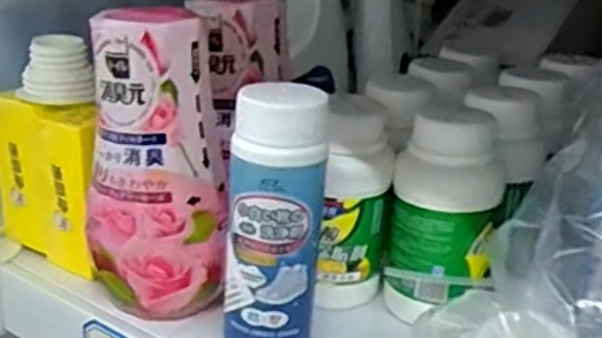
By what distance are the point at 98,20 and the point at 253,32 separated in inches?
3.98

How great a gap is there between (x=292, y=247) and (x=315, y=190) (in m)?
0.030

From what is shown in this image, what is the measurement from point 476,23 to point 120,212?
1.303 ft

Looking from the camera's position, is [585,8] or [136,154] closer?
[136,154]

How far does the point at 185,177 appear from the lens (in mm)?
415

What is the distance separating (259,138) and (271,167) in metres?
0.017

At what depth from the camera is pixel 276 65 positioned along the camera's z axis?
1.596ft

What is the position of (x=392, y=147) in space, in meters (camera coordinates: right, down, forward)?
(0.053, -0.012, 0.456)

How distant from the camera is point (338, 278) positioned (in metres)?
0.458

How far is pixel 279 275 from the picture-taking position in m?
0.383

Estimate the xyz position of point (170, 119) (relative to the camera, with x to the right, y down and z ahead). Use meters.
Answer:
(-0.070, -0.027, 0.406)

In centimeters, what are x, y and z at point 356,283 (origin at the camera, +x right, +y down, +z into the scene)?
(3.3, 7.0, 46.7)

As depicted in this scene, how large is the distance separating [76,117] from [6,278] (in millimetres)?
131

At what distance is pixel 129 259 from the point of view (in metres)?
0.424

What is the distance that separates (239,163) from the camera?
37.3cm

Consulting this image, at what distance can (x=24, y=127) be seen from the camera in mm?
480

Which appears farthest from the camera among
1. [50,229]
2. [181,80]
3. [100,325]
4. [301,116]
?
[50,229]

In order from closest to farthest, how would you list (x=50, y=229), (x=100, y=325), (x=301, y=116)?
(x=301, y=116) < (x=100, y=325) < (x=50, y=229)

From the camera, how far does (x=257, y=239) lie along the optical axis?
0.377m

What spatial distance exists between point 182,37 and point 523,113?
0.218 meters

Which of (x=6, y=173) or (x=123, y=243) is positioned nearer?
(x=123, y=243)

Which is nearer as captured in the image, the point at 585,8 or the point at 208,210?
the point at 208,210

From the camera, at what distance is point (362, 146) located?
0.435 metres
